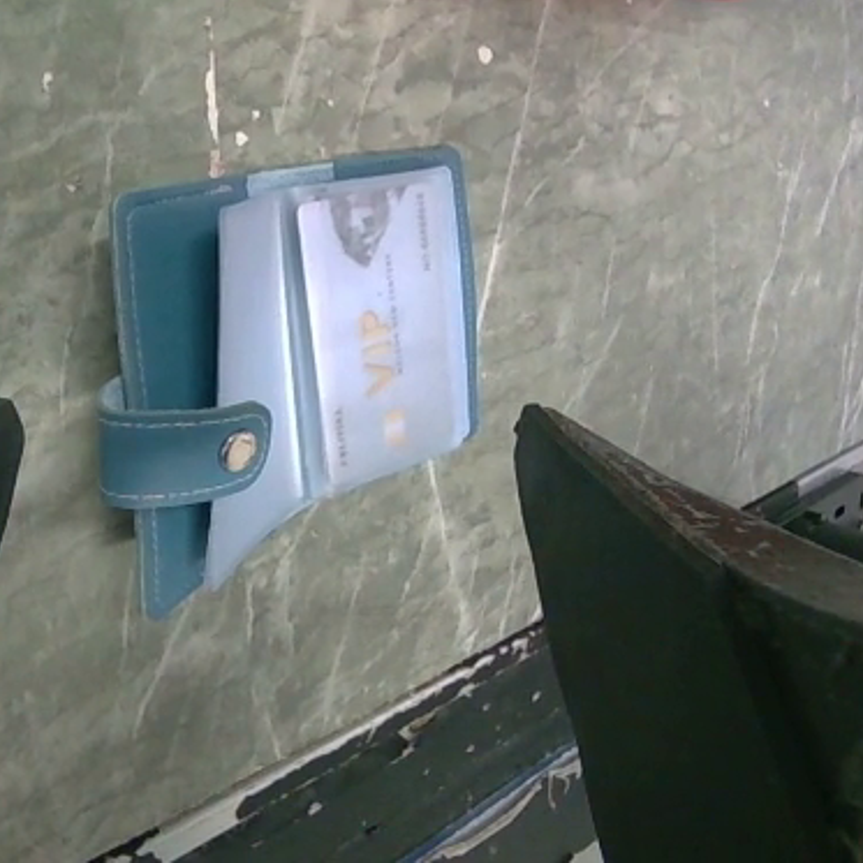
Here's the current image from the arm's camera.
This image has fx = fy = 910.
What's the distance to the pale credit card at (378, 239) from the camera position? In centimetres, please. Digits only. 27.8
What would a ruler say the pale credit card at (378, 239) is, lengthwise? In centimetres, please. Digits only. 9.3
